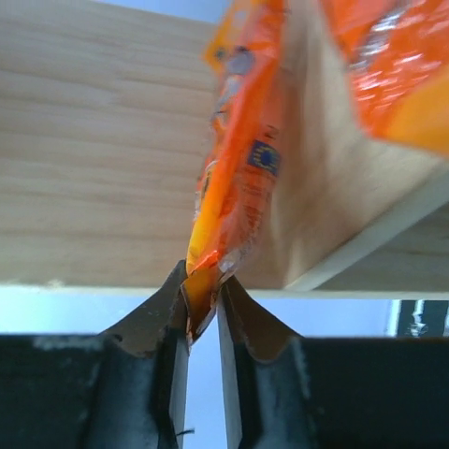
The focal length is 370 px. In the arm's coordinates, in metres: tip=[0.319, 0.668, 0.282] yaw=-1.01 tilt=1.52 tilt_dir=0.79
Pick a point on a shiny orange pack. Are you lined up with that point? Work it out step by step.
Shiny orange pack: at (426, 74)
Spot straight below the gripper: (317, 283)
Gap right in the image: about 0.101 m
Gap up in the image: about 0.006 m
Image right, in the arm's axes = (cos(yaw), sin(yaw)) = (cos(-1.01), sin(-1.01)) = (0.532, -0.847)
Image up, in the arm's axes = (-sin(yaw), cos(yaw)) = (0.847, 0.532)
Move = gap right * image right + gap up * image up = 0.101 * (0.532, -0.847) + 0.006 * (0.847, 0.532) = (0.059, -0.082) m
Target = tip + move = (0.319, 0.668) + (0.059, -0.082) = (0.378, 0.586) m
Distance to move = sqrt(0.059^2 + (-0.082)^2) = 0.101 m
Lined up (within 0.02 m)? 0.101 >= 0.02, so no
